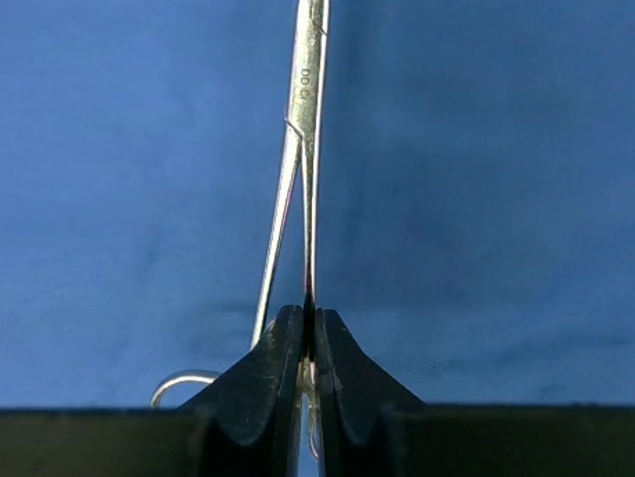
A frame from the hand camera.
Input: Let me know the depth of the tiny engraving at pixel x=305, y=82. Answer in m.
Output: The depth is 0.147 metres.
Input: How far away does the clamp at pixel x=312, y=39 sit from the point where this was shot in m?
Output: Roughly 0.145 metres.
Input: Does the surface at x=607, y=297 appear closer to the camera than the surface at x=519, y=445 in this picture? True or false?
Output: False
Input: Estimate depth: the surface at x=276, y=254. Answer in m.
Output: Somewhere near 0.172 metres.
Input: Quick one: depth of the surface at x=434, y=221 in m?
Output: It's about 0.169 metres away.
